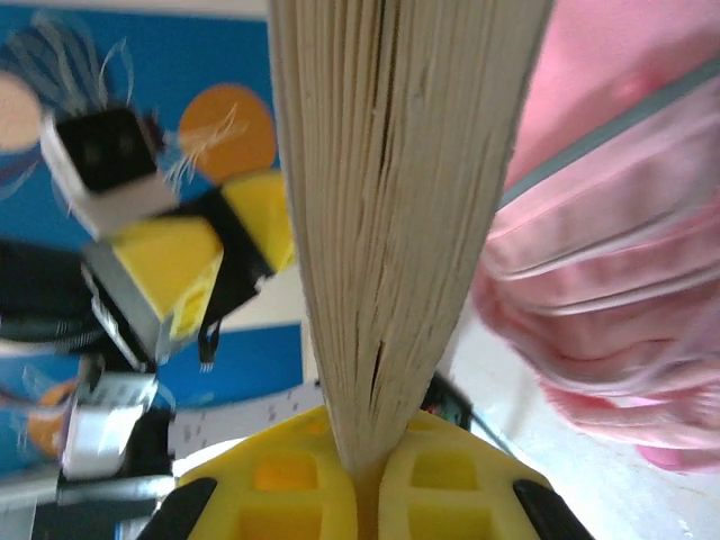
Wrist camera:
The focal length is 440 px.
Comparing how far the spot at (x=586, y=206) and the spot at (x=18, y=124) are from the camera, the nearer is the spot at (x=586, y=206).
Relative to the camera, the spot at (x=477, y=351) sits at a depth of 484 millimeters.
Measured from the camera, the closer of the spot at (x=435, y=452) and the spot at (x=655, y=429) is the spot at (x=435, y=452).
